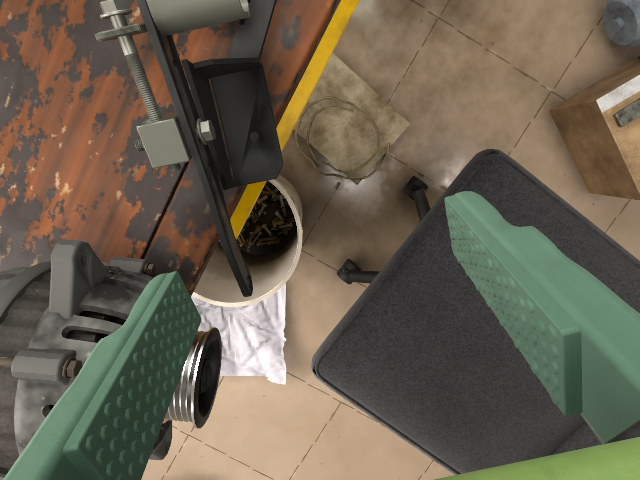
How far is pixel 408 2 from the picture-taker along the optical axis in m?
0.986

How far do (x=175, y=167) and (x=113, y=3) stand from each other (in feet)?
0.311

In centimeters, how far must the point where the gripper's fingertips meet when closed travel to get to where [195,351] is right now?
16.2

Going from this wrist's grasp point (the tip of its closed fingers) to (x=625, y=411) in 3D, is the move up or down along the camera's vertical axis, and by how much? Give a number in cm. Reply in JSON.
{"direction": "down", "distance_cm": 2.0}

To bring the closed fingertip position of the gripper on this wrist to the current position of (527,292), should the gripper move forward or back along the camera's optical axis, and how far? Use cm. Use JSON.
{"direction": "back", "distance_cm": 6.2}

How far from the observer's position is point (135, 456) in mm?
97

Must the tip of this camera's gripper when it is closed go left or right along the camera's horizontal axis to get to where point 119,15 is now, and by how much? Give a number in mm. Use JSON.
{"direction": "left", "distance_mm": 109}

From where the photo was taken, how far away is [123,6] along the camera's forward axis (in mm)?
229

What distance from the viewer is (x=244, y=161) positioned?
325 millimetres

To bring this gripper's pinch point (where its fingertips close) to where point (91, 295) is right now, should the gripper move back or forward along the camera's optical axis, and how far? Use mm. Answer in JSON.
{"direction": "forward", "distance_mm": 107}

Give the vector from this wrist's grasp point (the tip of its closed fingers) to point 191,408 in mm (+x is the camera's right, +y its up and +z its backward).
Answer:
(-78, -98, -113)

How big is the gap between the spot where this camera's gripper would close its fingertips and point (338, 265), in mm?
976

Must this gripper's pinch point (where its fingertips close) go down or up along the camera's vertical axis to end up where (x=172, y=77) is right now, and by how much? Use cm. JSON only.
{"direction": "up", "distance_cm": 10.3}

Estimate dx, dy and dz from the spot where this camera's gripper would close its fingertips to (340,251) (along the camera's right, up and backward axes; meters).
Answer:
(0.056, -0.024, -0.965)

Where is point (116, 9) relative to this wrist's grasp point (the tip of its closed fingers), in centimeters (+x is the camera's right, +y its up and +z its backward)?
(-10.9, 13.2, -8.0)

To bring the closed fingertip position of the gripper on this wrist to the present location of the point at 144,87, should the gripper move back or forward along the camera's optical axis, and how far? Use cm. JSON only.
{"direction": "forward", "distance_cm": 10.1}

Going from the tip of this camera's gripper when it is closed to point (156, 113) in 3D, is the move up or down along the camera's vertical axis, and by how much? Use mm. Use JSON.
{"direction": "up", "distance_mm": 85}

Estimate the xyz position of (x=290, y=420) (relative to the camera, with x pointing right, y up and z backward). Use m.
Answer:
(-0.086, -0.528, -1.216)
